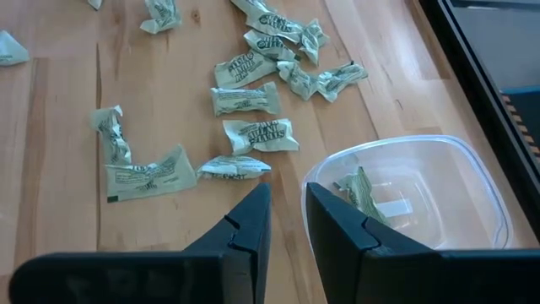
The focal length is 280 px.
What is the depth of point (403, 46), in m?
0.304
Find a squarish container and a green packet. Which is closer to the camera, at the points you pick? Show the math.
Squarish container: pixel (435, 192), depth ≈ 24.2 cm
Green packet: pixel (136, 181), depth ≈ 18.5 cm
Depths: 18.5 < 24.2
Answer: green packet
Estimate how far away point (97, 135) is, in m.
0.199
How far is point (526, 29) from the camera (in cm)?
194.6
